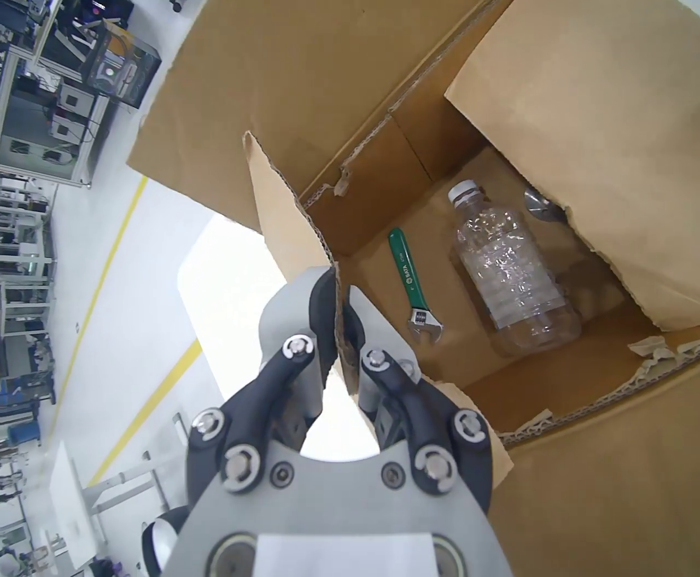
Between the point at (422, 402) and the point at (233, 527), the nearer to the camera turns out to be the point at (233, 527).
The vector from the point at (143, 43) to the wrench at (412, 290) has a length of 2944 mm.
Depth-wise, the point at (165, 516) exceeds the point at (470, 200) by 1183 mm.
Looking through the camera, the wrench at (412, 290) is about 331 mm away.
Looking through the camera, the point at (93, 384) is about 2632 mm away.
